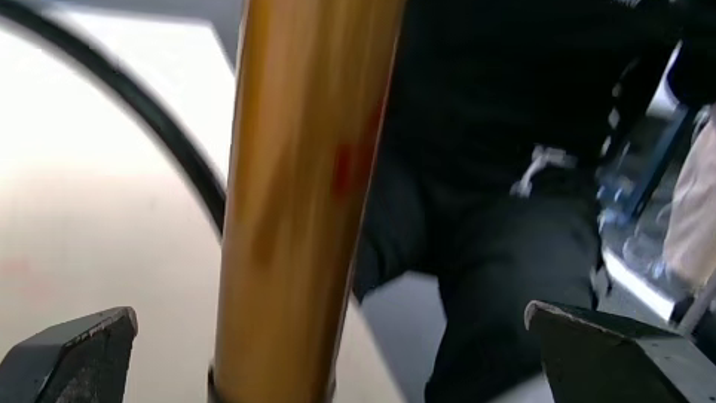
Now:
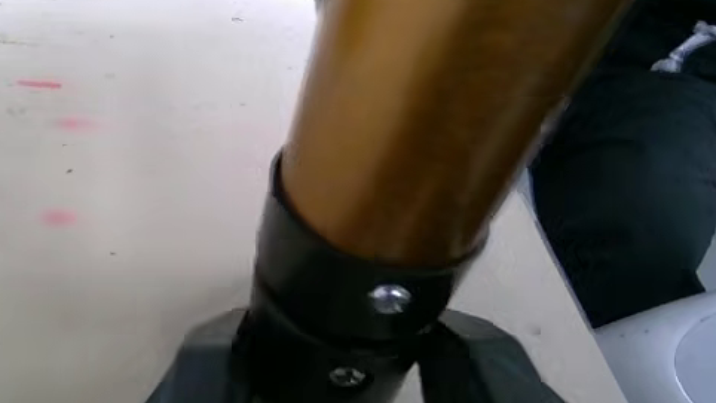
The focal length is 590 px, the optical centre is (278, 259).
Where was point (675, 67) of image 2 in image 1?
[526, 189]
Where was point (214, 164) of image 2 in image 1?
[140, 310]
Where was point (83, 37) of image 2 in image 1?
[41, 228]
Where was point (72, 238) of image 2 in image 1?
hidden
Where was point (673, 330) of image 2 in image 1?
[519, 402]
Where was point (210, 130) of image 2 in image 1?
[136, 287]
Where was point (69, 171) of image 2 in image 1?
[38, 324]
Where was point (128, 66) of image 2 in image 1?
[75, 246]
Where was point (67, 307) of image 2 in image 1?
out of view
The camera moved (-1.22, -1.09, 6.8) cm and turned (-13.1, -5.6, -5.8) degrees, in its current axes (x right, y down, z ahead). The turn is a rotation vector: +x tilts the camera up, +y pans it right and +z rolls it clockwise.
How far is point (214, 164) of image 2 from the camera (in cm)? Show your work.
Same point in image 1: (140, 310)
Lens distortion: small
Corrected for the turn = (140, 310) rotated by (13.1, 5.6, 5.8) degrees = (201, 164)
Shift in x = 201 - 214 = -13 px
Pixels from centre = 201 - 278 = -77 px
Depth = (focal length * move right - pixels from centre * move ahead) / shift = (590 * (-1.22) - (-77) * 6.8) / (-13) = (-719.8 - (-523.6)) / (-13) = -196.2 / (-13) = 15.1 cm
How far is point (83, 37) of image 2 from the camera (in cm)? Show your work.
Same point in image 1: (41, 228)
Lens distortion: small
Corrected for the turn = (41, 228) rotated by (13.1, 5.6, 5.8) degrees = (108, 71)
Shift in y = 71 - 37 = 34 px
Pixels from centre = 71 - 259 = -188 px
Depth = (focal length * move down - pixels from centre * move ahead) / shift = (590 * (-1.09) - (-188) * 6.8) / 34 = (-643.1 - (-1278.4)) / 34 = 635.3 / 34 = 18.7 cm
